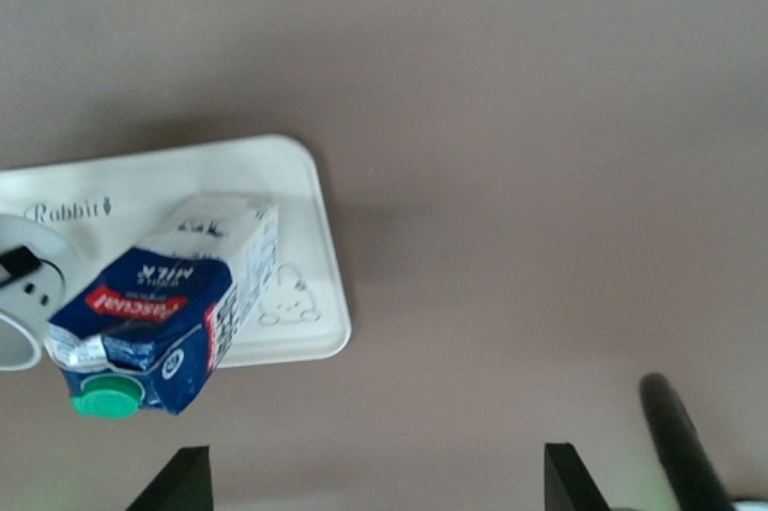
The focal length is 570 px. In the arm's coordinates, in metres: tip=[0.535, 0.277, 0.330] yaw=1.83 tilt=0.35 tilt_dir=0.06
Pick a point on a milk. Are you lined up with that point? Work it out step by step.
Milk: at (165, 310)
Going straight down, the gripper lands at: (426, 140)
Gap right in the image ~ -0.138 m
Gap up in the image ~ -0.046 m
Image right, in the arm's axes = (cos(yaw), sin(yaw)) = (cos(1.83), sin(1.83)) = (-0.256, 0.967)
Image up, in the arm's axes = (-sin(yaw), cos(yaw)) = (-0.967, -0.256)
Move = gap right * image right + gap up * image up = -0.138 * (-0.256, 0.967) + (-0.046) * (-0.967, -0.256) = (0.080, -0.122) m
Target = tip + move = (0.535, 0.277) + (0.080, -0.122) = (0.615, 0.155) m
Length of the move = sqrt(0.080**2 + (-0.122)**2) = 0.146 m
Lined up (within 0.02 m)? 0.146 >= 0.02, so no
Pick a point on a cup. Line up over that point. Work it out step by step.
Cup: at (3, 304)
Going straight down, the gripper lands at: (426, 140)
Gap right in the image ~ -0.259 m
Gap up in the image ~ -0.062 m
Image right, in the arm's axes = (cos(yaw), sin(yaw)) = (cos(1.83), sin(1.83)) = (-0.256, 0.967)
Image up, in the arm's axes = (-sin(yaw), cos(yaw)) = (-0.967, -0.256)
Move = gap right * image right + gap up * image up = -0.259 * (-0.256, 0.967) + (-0.062) * (-0.967, -0.256) = (0.126, -0.235) m
Target = tip + move = (0.535, 0.277) + (0.126, -0.235) = (0.661, 0.042) m
Length of the move = sqrt(0.126**2 + (-0.235)**2) = 0.267 m
Already lined up (within 0.02 m)? 0.267 >= 0.02, so no
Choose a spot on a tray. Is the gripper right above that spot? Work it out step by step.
Tray: at (295, 187)
Going straight down, the gripper lands at: (426, 140)
Gap right in the image ~ -0.108 m
Gap up in the image ~ -0.038 m
Image right, in the arm's axes = (cos(yaw), sin(yaw)) = (cos(1.83), sin(1.83)) = (-0.256, 0.967)
Image up, in the arm's axes = (-sin(yaw), cos(yaw)) = (-0.967, -0.256)
Move = gap right * image right + gap up * image up = -0.108 * (-0.256, 0.967) + (-0.038) * (-0.967, -0.256) = (0.064, -0.095) m
Target = tip + move = (0.535, 0.277) + (0.064, -0.095) = (0.599, 0.182) m
Length of the move = sqrt(0.064**2 + (-0.095)**2) = 0.115 m
Lined up (within 0.02 m)? 0.115 >= 0.02, so no
